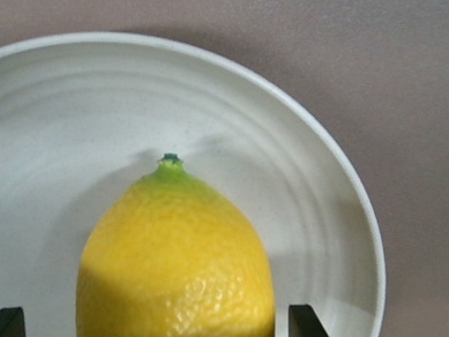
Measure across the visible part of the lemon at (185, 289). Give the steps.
Actual size ≈ 6.0 cm
Edges: (76, 289), (272, 289)
Apparent size = 272 - 76 = 196 px
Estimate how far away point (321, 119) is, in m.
0.170
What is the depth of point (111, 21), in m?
0.158
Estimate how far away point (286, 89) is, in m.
0.167
